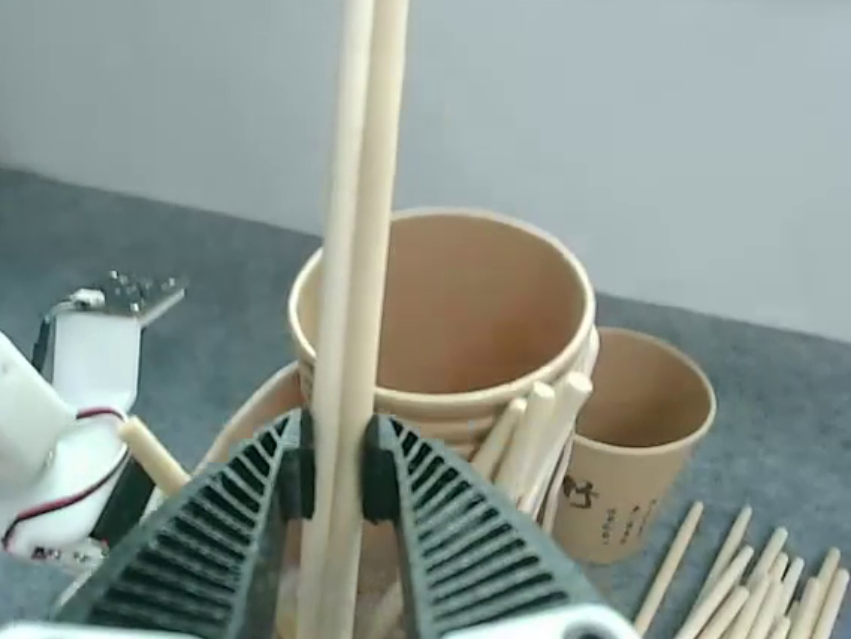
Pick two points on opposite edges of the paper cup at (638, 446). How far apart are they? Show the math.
Actual size ≈ 10.3 cm
Edge pixels: (612, 562), (663, 342)
Size in pixels = √((663 − 612)² + (562 − 342)²) = 226 px
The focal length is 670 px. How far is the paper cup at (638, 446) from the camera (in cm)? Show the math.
Distance from the camera = focal length × actual size / size in pixels = 670 × 10.3 / 226 = 30.5 cm
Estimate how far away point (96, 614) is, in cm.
7.8
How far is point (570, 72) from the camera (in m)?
0.415
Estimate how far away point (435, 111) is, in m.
0.465
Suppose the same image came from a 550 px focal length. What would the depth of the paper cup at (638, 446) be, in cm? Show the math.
Distance from the camera = focal length × actual size / size in pixels = 550 × 10.3 / 226 = 25.1 cm
